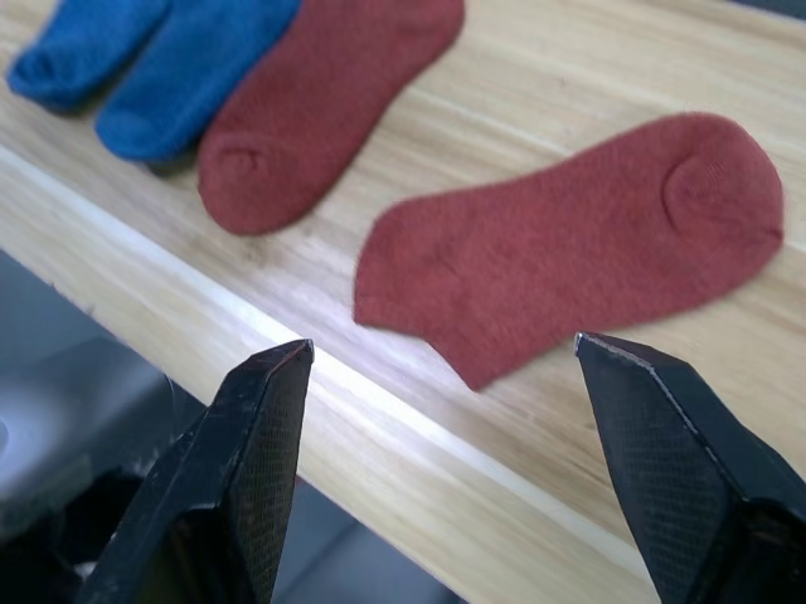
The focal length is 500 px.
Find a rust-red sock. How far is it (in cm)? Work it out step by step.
Pixel: (656, 220)
Endpoints: (359, 322), (780, 182)
Apparent size = sqrt((780 - 359)^2 + (322 - 182)^2) = 444 px
True size ≈ 18.4 cm
Depth = focal length * true size / apparent size = 500 * 18.4 / 444 = 20.7 cm
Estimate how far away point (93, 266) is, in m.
0.268
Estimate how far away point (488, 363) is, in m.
0.206
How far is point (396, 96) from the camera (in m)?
0.260
